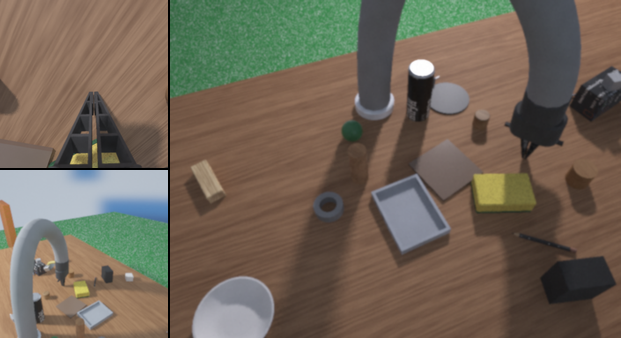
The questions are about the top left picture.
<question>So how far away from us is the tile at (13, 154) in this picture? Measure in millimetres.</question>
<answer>About 160 mm.</answer>
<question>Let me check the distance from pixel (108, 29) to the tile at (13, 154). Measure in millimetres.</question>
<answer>It's about 195 mm.</answer>
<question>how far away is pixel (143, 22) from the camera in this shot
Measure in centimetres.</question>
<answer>It's about 9.8 cm away.</answer>
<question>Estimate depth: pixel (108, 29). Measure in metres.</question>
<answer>I'd say 0.101 m.</answer>
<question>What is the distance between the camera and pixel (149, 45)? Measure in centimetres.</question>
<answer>Depth: 10.6 cm.</answer>
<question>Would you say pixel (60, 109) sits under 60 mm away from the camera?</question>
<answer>no</answer>
